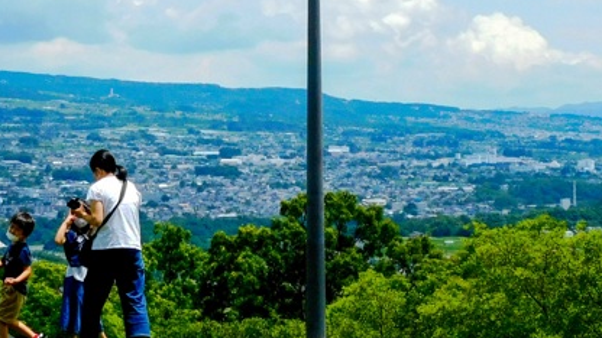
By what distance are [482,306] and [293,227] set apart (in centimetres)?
2218

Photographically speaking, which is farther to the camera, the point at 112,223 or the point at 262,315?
the point at 262,315

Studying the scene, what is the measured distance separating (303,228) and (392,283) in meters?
5.35

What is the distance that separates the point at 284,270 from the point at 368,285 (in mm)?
8168

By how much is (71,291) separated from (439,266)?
5027 cm

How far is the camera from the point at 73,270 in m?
17.6

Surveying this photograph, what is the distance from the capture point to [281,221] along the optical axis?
7017 centimetres

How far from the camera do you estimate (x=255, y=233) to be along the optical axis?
7134 cm

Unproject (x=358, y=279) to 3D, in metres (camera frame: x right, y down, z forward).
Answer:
(2.36, 4.62, 66.42)

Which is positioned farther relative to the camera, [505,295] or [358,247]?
[358,247]

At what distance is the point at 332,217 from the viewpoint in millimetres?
70480

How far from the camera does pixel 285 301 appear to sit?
69704 millimetres

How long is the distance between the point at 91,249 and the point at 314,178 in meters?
4.99

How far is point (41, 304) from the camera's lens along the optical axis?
67.1 meters

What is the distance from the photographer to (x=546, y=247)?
48494mm

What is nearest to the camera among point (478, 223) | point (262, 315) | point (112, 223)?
point (112, 223)

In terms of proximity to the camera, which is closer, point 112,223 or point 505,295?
point 112,223

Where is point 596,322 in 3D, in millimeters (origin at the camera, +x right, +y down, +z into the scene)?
(8431, 4403, 46118)

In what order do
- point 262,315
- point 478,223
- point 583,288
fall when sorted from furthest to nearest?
1. point 262,315
2. point 478,223
3. point 583,288

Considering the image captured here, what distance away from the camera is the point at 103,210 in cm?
1652

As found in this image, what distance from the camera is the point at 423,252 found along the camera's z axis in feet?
238

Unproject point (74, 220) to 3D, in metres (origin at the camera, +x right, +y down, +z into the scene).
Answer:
(-2.46, 0.56, 17.03)

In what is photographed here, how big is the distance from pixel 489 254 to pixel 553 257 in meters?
2.35
